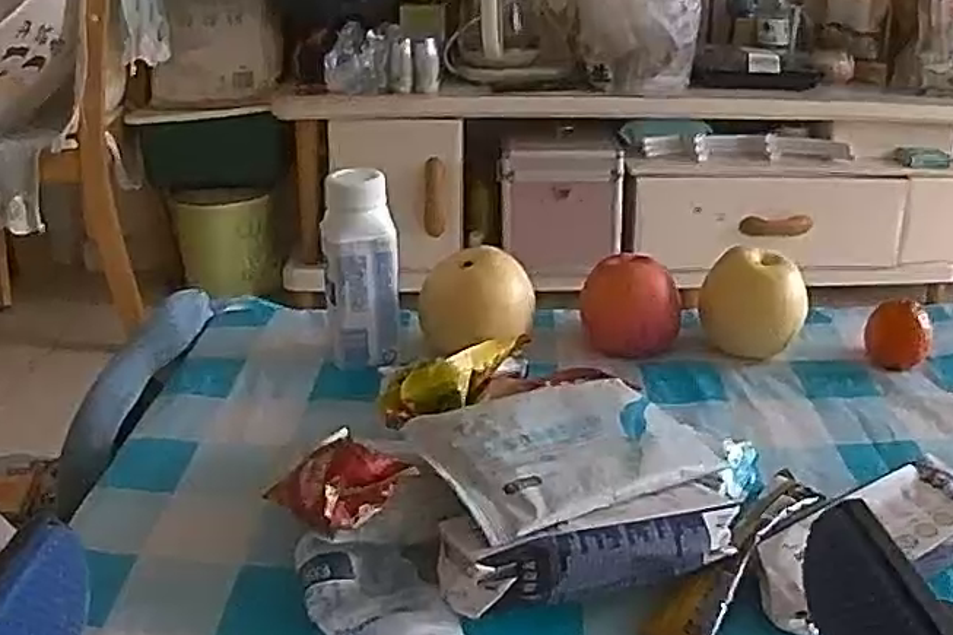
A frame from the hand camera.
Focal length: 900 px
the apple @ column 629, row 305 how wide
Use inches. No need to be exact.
3

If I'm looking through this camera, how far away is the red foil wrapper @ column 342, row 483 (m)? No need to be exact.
0.37

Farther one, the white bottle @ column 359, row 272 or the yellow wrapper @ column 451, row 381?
white bottle

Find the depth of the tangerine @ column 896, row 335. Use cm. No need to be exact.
57

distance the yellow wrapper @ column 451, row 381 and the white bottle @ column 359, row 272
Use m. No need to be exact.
0.15

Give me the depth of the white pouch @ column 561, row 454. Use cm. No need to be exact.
41

